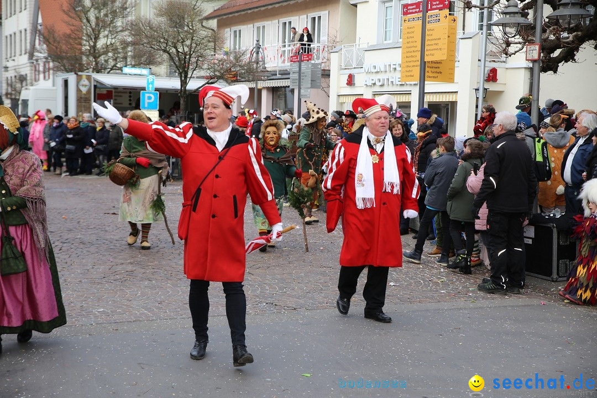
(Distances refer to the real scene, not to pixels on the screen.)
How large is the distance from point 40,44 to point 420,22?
36.1 metres

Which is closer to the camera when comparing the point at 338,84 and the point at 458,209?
the point at 458,209

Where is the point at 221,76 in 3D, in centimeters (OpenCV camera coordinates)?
(-309, -493, 2873)

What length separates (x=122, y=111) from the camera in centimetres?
3084

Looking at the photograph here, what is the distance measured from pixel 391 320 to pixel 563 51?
9.65 m

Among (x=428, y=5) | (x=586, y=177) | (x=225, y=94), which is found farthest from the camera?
(x=428, y=5)

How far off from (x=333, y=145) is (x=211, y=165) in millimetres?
8142

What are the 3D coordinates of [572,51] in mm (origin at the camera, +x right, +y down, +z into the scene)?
(5279, -2850, 13805)

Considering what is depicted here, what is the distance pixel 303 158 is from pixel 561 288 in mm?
5892

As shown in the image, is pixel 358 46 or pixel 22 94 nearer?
pixel 358 46

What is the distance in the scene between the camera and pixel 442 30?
44.3 feet

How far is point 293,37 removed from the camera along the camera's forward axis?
3134 centimetres

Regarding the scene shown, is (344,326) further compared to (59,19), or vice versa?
(59,19)

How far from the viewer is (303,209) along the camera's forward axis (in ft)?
35.4

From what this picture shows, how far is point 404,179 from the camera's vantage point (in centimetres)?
659

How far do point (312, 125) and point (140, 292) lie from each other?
6.25m

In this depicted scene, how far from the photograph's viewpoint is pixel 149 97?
21719 millimetres

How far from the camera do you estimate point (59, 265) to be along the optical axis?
8.95m

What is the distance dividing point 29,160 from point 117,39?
33.9 m

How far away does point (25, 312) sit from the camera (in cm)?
538

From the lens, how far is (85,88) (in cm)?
2645

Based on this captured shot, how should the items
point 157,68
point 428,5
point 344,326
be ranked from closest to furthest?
1. point 344,326
2. point 428,5
3. point 157,68

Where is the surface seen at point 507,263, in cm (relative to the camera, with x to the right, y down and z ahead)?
(230, 72, 790)
